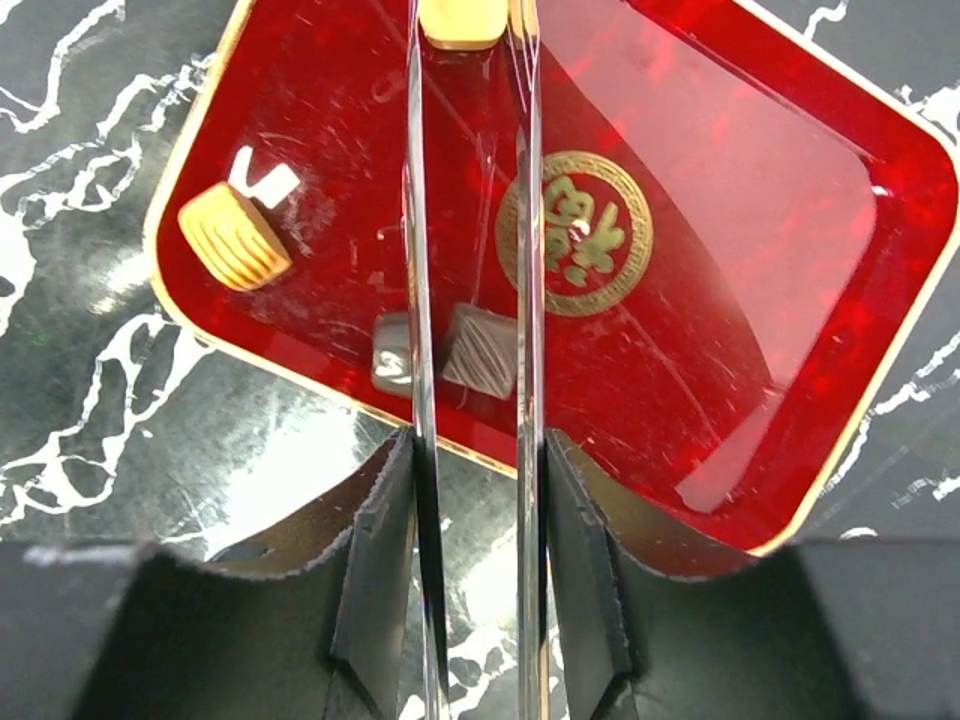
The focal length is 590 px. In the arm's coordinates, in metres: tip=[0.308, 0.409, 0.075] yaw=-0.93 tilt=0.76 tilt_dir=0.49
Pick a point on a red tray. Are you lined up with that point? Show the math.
Red tray: pixel (774, 206)
Going straight down, the gripper lands at: (459, 404)
Offset right in the picture ≈ 0.116 m
Offset up in the picture ≈ 0.068 m
Picture right, in the arm's axes = (cos(yaw), sin(yaw)) = (cos(-0.93), sin(-0.93)) = (0.598, -0.802)
Picture up, in the arm's axes = (-sin(yaw), cos(yaw)) = (0.802, 0.598)
Move = offset right · picture right + offset up · picture up = 0.116 · (0.598, -0.802) + 0.068 · (0.802, 0.598) = (0.124, -0.052) m
Goal = tip + move = (0.308, 0.409) + (0.124, -0.052) = (0.432, 0.357) m
Length of the move = √(0.124² + (-0.052)²) = 0.134 m
Lined up (within 0.02 m)? 0.134 ≥ 0.02, so no
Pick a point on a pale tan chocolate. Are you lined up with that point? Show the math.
Pale tan chocolate: pixel (228, 233)
Going straight down, the gripper lands at: (459, 404)
Offset right in the picture ≈ -0.066 m
Offset up in the picture ≈ 0.055 m
Picture right, in the arm's axes = (cos(yaw), sin(yaw)) = (cos(-0.93), sin(-0.93)) = (0.598, -0.802)
Picture up, in the arm's axes = (-sin(yaw), cos(yaw)) = (0.802, 0.598)
Move = offset right · picture right + offset up · picture up = -0.066 · (0.598, -0.802) + 0.055 · (0.802, 0.598) = (0.005, 0.086) m
Goal = tip + move = (0.308, 0.409) + (0.005, 0.086) = (0.313, 0.495) m
Length of the move = √(0.005² + 0.086²) = 0.086 m
Lined up (within 0.02 m)? 0.086 ≥ 0.02, so no
